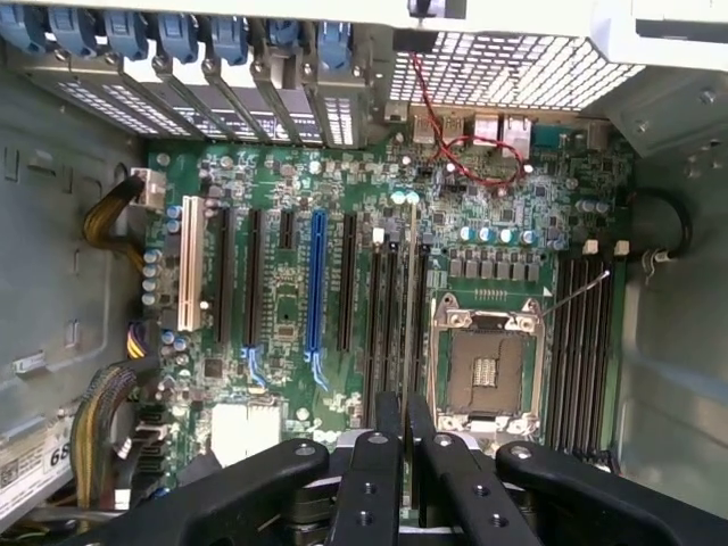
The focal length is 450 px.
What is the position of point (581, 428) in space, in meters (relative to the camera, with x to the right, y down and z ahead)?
(0.147, 0.101, 0.299)

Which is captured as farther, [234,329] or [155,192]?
[234,329]

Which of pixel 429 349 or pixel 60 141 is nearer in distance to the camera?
pixel 60 141

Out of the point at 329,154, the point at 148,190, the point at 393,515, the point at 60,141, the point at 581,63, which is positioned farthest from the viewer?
the point at 329,154

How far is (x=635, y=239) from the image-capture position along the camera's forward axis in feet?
0.95

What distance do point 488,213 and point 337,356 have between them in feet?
0.45

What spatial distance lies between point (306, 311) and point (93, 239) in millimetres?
128

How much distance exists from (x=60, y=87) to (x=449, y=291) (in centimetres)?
23.6

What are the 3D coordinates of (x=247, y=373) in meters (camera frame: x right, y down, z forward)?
(-0.077, 0.063, 0.296)

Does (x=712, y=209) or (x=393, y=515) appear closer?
(x=393, y=515)

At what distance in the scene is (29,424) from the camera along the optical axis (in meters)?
0.21

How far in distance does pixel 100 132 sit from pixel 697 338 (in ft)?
1.14

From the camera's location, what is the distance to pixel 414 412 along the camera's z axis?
0.442 feet

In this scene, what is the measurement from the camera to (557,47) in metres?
0.18

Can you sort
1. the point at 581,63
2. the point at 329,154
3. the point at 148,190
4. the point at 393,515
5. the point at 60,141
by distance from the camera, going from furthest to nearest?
the point at 329,154
the point at 148,190
the point at 60,141
the point at 581,63
the point at 393,515

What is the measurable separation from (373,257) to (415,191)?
0.168 ft

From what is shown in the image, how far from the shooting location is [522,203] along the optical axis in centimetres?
29.4

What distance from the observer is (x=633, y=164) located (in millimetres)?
294

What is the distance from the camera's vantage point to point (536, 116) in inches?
10.43

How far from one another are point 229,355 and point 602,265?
25.3cm

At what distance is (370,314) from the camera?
29.4 centimetres

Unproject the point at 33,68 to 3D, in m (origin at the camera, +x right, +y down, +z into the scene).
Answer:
(-0.136, -0.087, 0.183)

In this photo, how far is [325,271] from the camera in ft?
0.96
